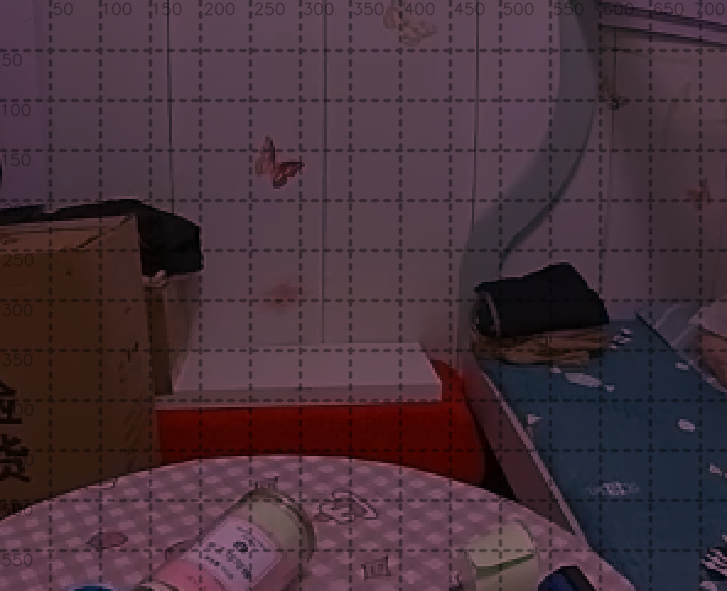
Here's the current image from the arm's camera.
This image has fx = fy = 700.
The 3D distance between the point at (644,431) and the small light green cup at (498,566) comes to 1.1 meters.
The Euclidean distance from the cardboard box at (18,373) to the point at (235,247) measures 0.8 meters.
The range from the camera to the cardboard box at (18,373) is 1.1 meters.
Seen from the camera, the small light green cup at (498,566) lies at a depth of 0.4 meters.
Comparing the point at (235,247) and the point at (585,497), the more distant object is the point at (235,247).
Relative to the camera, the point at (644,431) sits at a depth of 1.3 meters.
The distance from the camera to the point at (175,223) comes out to 1.6 meters.
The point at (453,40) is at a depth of 1.7 meters.
